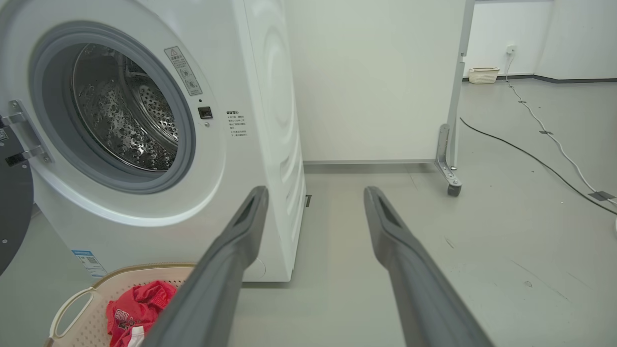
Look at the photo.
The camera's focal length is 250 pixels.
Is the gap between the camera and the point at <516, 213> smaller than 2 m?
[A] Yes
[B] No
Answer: [A]
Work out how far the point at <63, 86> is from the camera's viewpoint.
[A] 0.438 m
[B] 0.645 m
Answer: [A]
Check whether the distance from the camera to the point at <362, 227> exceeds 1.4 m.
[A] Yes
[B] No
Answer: [B]
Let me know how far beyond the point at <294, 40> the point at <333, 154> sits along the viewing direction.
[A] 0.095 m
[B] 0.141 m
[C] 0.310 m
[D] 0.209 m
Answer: [D]
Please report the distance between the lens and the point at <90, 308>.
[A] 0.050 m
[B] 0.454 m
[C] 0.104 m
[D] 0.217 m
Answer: [B]
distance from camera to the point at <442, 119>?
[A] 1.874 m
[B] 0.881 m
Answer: [B]
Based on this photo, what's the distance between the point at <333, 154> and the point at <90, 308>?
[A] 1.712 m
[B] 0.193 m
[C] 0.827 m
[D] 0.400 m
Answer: [C]
